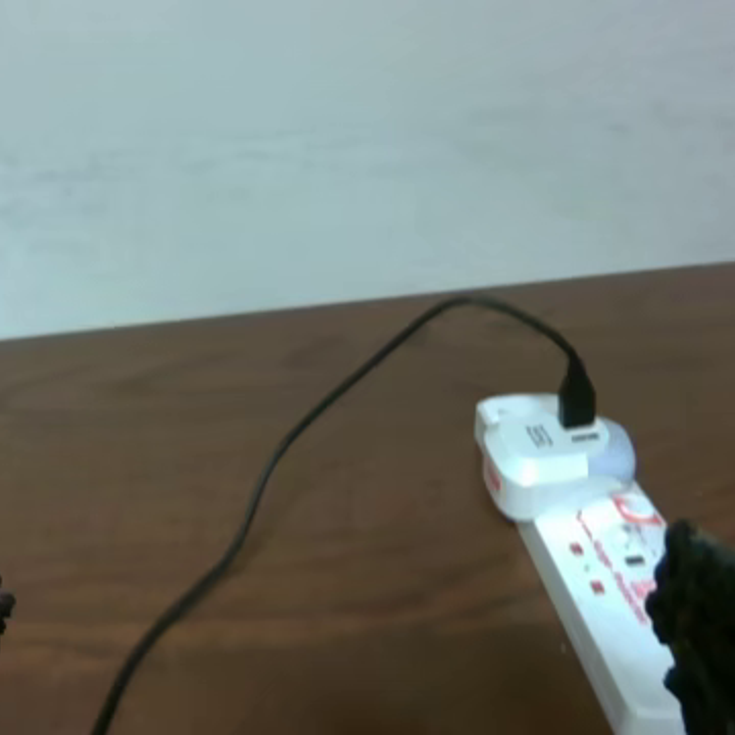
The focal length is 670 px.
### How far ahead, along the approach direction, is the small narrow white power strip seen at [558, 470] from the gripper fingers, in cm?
19.1 cm

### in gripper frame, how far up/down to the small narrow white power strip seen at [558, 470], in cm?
down: 10.3 cm

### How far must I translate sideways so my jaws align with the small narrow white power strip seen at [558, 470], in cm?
right: 11.8 cm

